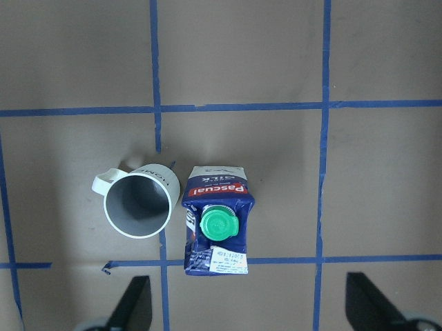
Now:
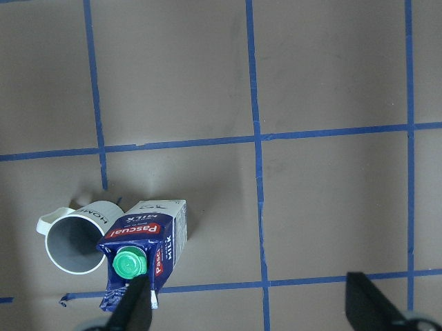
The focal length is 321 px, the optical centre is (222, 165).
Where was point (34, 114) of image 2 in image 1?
[86, 66]
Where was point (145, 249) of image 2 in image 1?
[235, 209]
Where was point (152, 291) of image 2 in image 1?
[244, 254]
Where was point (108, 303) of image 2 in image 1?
[192, 266]
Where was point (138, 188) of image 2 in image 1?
[194, 153]
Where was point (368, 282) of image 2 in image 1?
on the gripper
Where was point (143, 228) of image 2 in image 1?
[228, 187]
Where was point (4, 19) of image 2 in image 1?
out of view
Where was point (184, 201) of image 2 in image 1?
[242, 169]
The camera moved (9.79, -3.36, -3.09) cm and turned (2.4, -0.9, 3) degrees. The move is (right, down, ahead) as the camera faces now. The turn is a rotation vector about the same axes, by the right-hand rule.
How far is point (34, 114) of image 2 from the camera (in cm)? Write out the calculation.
Same point in image 1: (86, 66)
Lens distortion: small
With the camera's turn undone = (86, 66) rotated by (-2.4, 0.9, -3) degrees = (89, 88)
Disparity in x = 89 - 34 = 55 px
Pixels from centre = 89 - 222 = -133 px
Depth = (focal length × move right - pixels from centre × move ahead) / disparity = (321 × 9.79 - (-133) × (-3.09)) / 55 = (3142.59 - 410.97) / 55 = 2731.62 / 55 = 49.7 cm
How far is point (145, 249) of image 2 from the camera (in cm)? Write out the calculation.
Same point in image 1: (235, 209)
Lens distortion: small
With the camera's turn undone = (235, 209) rotated by (-2.4, 0.9, -3) degrees = (243, 222)
Disparity in x = 243 - 145 = 98 px
Pixels from centre = 243 - 222 = 21 px
Depth = (focal length × move right - pixels from centre × move ahead) / disparity = (321 × 9.79 - 21 × (-3.09)) / 98 = (3142.59 - (-64.89)) / 98 = 3207.48 / 98 = 32.7 cm
